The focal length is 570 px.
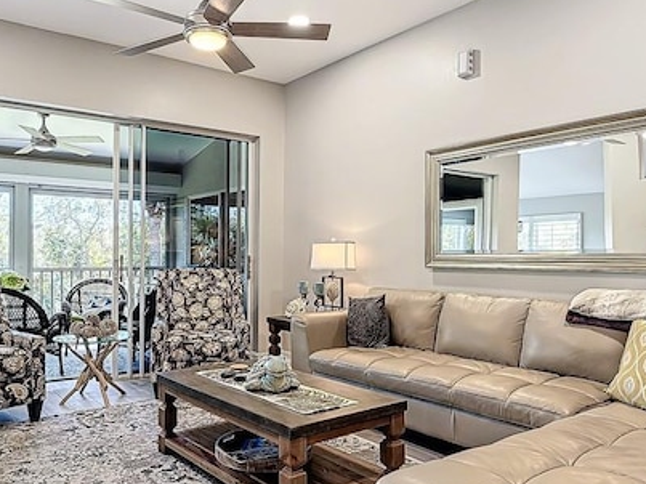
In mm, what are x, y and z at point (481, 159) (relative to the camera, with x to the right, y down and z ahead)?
(1136, -597, 4253)

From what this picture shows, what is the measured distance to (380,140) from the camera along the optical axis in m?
4.98

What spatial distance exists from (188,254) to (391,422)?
3.38m

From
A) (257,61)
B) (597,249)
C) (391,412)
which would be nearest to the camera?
(391,412)

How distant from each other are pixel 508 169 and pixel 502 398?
1805 millimetres

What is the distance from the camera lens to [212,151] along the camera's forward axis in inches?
227

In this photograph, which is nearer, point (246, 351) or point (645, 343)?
point (645, 343)

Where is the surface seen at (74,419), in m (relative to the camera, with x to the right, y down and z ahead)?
(-1.71, 1.22, 3.76)

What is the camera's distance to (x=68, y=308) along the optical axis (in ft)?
18.8

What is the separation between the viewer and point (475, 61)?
4236 mm

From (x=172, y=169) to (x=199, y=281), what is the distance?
1.22 meters

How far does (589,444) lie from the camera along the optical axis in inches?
85.8

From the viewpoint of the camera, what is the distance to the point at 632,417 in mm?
2550

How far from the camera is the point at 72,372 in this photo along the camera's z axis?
210 inches

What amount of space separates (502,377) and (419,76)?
8.31ft

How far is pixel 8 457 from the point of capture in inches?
119

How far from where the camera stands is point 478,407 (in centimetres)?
302

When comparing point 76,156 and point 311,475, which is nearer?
point 311,475

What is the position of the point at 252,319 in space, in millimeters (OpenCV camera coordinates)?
(-743, 810, 5866)

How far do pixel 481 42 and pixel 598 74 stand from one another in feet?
2.99

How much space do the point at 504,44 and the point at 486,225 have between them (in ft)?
4.14

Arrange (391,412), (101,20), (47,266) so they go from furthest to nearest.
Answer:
(47,266)
(101,20)
(391,412)

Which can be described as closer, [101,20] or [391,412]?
[391,412]
